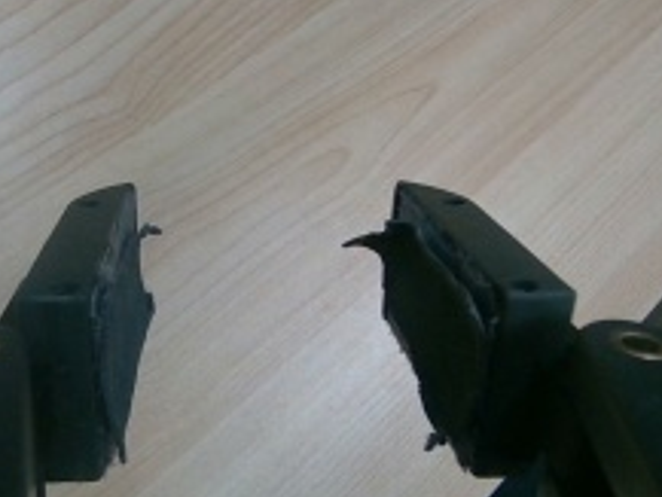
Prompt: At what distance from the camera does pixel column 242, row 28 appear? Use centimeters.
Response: Close to 23.8 centimeters.

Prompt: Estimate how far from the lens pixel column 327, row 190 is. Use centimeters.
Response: The depth is 24.0 centimeters.

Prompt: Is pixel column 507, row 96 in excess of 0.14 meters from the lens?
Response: Yes

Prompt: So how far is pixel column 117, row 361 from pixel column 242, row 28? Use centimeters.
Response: Roughly 18.0 centimeters.

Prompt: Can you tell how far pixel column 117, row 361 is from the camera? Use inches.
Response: Approximately 3.4 inches.

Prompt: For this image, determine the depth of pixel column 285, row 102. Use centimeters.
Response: Roughly 23.9 centimeters from the viewpoint.

